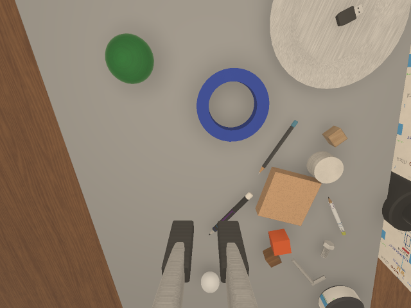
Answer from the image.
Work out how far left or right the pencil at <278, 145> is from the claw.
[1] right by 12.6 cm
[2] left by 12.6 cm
1
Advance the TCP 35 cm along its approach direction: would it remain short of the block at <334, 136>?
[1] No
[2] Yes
1
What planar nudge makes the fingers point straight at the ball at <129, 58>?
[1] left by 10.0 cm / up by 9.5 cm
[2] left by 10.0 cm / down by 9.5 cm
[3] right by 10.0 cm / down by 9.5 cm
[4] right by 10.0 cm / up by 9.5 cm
1
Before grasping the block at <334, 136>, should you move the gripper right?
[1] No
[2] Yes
2
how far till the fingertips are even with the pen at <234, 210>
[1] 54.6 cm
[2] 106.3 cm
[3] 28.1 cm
3
